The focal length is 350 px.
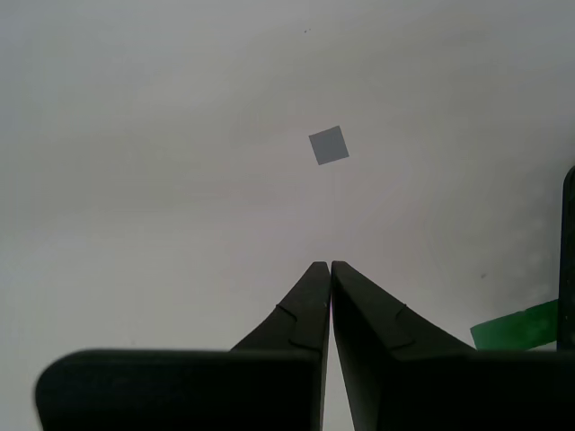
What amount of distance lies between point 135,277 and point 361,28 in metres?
0.244

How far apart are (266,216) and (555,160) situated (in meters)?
0.209

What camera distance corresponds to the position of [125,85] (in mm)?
259

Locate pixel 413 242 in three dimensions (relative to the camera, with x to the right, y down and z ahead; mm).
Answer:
(83, 17, 245)

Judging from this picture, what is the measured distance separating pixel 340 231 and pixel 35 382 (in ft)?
0.759

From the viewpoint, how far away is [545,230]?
0.806 feet

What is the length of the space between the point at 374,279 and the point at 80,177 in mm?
222

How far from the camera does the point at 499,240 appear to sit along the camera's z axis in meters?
0.245

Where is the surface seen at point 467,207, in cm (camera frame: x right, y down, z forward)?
(12.1, -0.8, 24.7)

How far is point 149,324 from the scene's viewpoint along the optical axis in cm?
24.1

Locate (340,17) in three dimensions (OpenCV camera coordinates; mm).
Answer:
(34, -150, 261)

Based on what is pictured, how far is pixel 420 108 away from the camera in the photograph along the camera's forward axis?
0.253 meters

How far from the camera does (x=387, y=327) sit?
2.53 inches

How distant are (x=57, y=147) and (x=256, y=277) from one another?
0.174 m

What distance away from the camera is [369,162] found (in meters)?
0.250

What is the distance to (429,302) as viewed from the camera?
0.243 m

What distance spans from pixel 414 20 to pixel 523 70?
0.087m

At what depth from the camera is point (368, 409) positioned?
0.068 m
